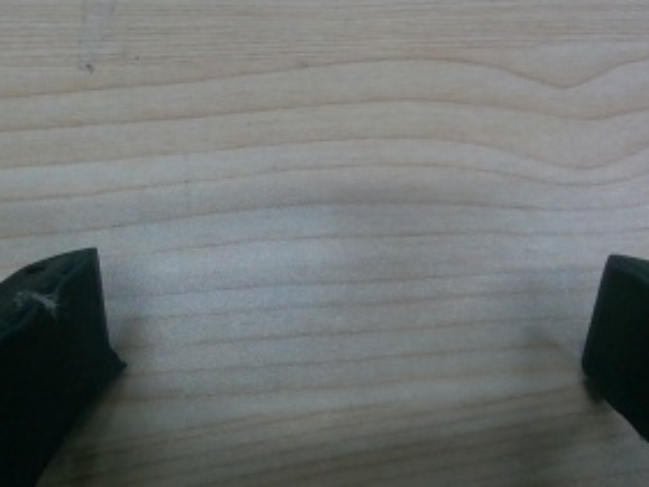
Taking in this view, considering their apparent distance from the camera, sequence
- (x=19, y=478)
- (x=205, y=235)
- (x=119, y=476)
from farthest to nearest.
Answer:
1. (x=205, y=235)
2. (x=119, y=476)
3. (x=19, y=478)

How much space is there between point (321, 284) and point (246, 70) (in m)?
0.061

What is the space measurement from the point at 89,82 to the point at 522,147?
0.107 meters

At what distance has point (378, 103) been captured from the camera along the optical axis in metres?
0.126

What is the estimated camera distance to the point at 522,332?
101 millimetres

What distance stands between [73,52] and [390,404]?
11.7cm

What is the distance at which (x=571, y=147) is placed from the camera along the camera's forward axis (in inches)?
4.81

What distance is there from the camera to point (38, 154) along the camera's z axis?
114mm

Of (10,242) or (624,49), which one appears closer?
(10,242)

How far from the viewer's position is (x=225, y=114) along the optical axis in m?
0.122

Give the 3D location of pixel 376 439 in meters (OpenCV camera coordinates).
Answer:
(0.009, 0.035, 0.091)

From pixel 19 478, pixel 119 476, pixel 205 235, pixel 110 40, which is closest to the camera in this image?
pixel 19 478

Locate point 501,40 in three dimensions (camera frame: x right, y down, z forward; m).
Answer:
(0.047, -0.054, 0.137)

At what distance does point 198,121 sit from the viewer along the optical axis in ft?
0.395

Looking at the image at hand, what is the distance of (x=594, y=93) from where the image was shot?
130mm

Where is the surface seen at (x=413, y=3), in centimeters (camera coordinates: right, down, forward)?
(2.5, -6.6, 14.2)

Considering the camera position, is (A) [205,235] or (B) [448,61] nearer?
(A) [205,235]

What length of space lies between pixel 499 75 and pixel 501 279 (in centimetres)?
5.7

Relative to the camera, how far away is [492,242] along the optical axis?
0.110 metres

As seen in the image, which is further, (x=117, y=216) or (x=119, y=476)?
(x=117, y=216)

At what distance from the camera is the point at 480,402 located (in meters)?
0.095

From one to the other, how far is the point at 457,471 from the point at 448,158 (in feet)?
0.221

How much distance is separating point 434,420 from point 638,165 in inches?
3.08
